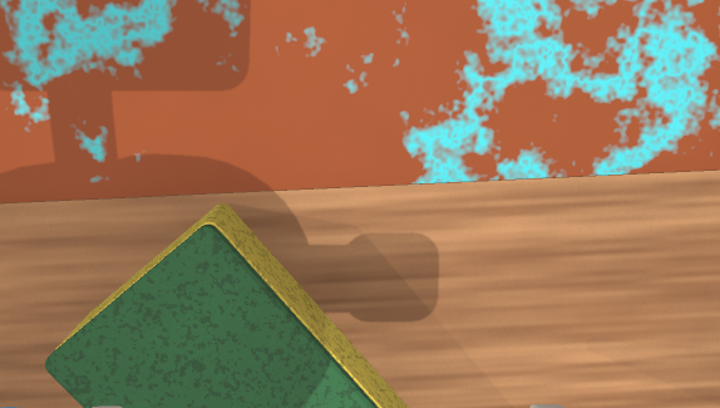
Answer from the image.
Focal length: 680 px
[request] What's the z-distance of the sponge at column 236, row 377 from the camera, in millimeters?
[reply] 207 mm
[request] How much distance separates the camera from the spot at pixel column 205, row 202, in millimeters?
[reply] 235 mm
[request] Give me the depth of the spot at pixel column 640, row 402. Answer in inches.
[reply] 10.3 in
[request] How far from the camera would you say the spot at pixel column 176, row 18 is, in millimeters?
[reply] 223 mm
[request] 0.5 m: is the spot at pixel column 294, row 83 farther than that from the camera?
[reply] No
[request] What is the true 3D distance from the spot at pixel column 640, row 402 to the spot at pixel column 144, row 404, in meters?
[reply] 0.180 m
